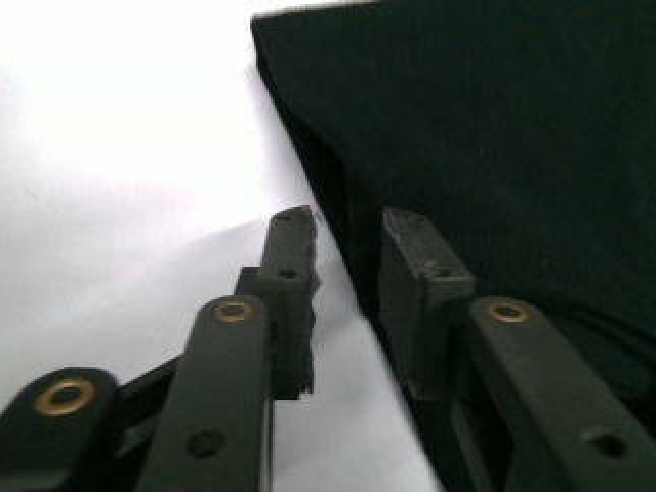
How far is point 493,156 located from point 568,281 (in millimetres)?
44

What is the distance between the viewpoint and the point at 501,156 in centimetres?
14.3

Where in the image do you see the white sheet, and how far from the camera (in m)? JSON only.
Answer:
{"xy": [89, 175], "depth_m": 0.120}

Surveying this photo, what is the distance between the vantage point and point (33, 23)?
13.4cm

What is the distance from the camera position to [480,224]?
0.132m

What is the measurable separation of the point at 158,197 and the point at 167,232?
11 mm

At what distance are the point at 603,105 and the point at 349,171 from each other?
0.097 metres

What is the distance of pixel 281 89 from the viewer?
0.454 ft

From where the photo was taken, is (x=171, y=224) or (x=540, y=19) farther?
(x=540, y=19)

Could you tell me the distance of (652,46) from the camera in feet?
0.543

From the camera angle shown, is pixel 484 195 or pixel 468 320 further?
pixel 484 195

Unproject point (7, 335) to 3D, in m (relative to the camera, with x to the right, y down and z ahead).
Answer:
(-0.076, 0.021, 0.103)

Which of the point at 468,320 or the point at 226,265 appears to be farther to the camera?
the point at 226,265

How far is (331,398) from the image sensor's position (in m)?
0.110

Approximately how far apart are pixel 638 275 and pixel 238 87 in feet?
0.443

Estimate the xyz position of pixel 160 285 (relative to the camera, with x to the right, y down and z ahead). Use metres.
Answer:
(-0.043, 0.010, 0.113)

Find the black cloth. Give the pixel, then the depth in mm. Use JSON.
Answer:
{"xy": [550, 154], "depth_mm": 145}

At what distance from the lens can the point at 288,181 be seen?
130mm

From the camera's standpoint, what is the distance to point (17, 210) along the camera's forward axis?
11.3cm
